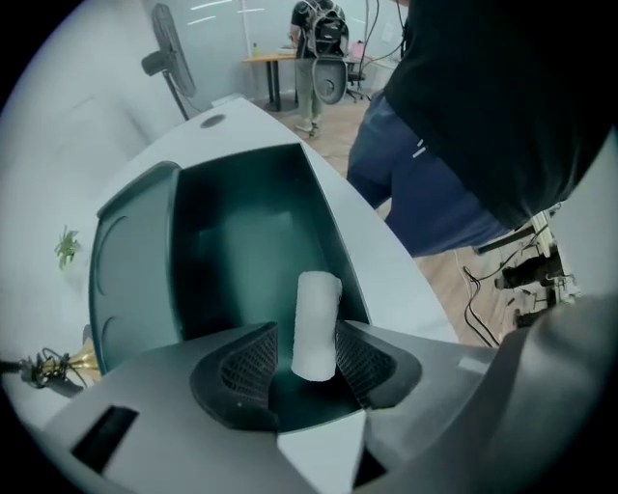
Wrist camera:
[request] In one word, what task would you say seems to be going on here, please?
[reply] Packing
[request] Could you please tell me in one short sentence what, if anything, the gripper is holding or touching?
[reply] The gripper has a white, cylindrical roll between its fingers.
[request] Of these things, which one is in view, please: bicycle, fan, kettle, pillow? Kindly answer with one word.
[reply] Fan
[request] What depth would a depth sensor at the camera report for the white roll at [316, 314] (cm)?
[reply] Close to 11.0 cm.
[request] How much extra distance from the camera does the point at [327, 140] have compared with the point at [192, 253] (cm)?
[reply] Estimated 119.9 cm.
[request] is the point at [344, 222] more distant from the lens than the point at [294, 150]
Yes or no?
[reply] Yes.
